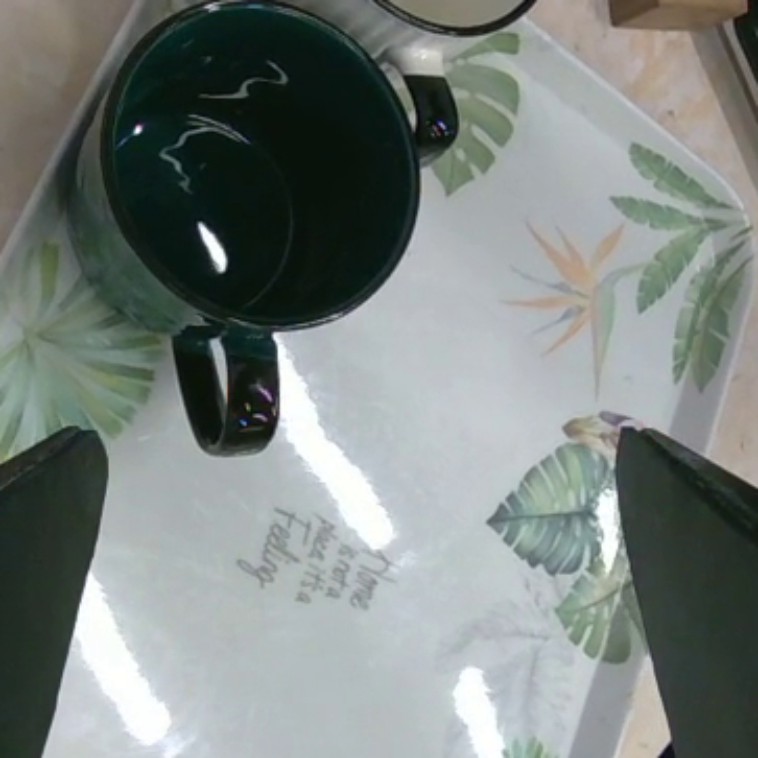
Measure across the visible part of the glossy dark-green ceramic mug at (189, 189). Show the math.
Real span ≈ 8.4 cm
Endpoints: (90, 129), (369, 298)
Span in pixels = √((369 - 90)² + (298 - 129)²) = 326 px
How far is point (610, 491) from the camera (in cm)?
40.2
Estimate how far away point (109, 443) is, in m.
0.30
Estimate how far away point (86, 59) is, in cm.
30.7
